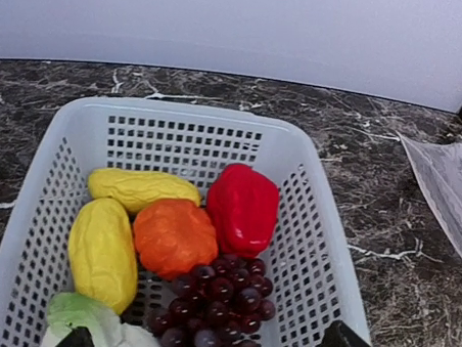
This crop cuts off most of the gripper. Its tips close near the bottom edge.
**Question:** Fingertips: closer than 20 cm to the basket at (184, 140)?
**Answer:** No.

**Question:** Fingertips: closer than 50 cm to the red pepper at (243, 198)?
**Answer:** Yes.

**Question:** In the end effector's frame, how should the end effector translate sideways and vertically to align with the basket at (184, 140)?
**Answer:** Left 2.2 cm, down 4.8 cm.

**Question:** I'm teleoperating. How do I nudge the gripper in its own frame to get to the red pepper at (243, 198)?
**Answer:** Right 3.7 cm, down 8.5 cm, forward 22.9 cm.

